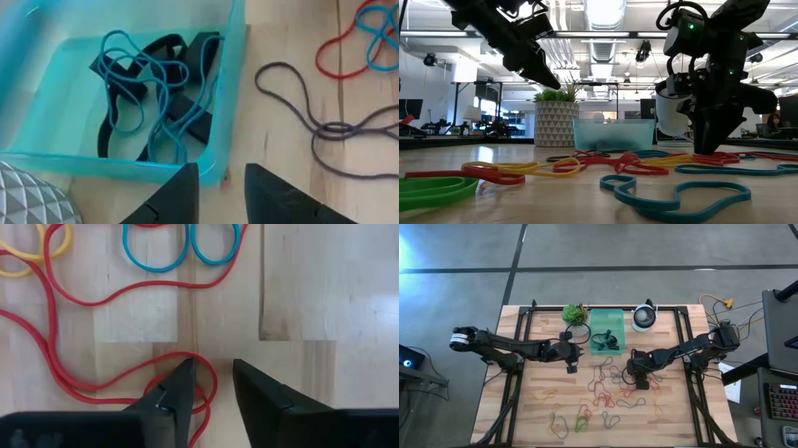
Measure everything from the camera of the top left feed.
Query: How far do I shift left or right to line up with the bin at (23, 69)? [inches] Format: JSON Positive means right.
Result: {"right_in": -8}
Query: From the fingertips, how far forward (along the gripper axis) is the bin at (23, 69)? [inches] Format: JSON
Result: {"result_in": 11}
